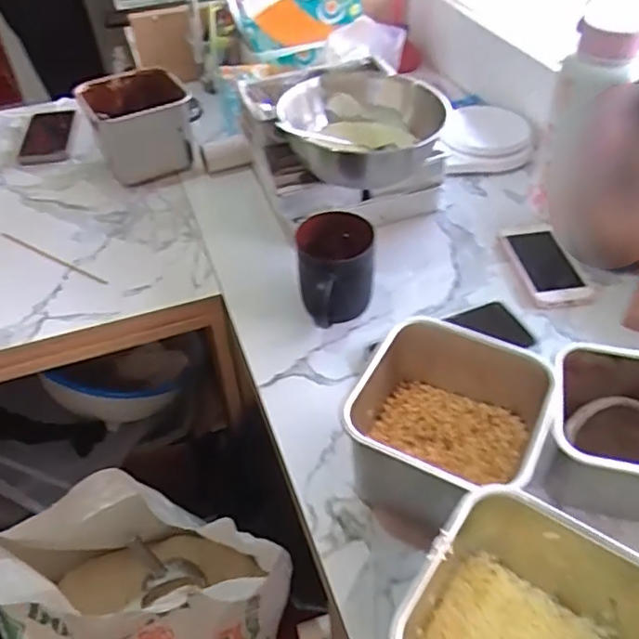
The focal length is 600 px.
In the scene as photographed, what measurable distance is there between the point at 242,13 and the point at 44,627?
0.929m

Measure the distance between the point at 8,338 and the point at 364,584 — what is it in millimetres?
466

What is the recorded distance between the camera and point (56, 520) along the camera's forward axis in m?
0.726

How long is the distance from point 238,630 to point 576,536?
1.723 feet

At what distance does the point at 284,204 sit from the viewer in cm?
72.1

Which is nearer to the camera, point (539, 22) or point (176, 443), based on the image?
point (176, 443)

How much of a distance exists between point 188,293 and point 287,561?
12.41 inches

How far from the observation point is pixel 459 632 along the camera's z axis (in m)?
0.415

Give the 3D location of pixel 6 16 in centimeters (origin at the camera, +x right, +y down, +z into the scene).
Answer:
(-92.7, -89.7, 178.3)

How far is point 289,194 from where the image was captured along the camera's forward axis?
2.318 ft

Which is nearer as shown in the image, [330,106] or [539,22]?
[330,106]

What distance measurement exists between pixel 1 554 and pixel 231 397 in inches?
12.77

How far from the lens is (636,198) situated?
0.624 metres

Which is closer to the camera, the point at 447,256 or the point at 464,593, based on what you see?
the point at 464,593

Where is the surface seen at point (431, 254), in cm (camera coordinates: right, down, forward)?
(13.9, -8.1, 74.9)

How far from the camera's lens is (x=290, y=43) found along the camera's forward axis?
0.981m

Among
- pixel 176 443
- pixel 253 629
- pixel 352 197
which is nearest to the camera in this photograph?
pixel 352 197

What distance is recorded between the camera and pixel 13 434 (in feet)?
2.735

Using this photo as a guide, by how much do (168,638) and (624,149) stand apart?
0.779 metres

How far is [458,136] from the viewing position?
3.179ft

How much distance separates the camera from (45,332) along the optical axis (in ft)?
2.229

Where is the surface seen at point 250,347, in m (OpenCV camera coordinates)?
(-0.074, 0.030, 0.641)

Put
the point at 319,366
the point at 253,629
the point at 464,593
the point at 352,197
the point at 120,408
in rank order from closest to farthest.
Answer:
the point at 464,593 < the point at 319,366 < the point at 352,197 < the point at 253,629 < the point at 120,408
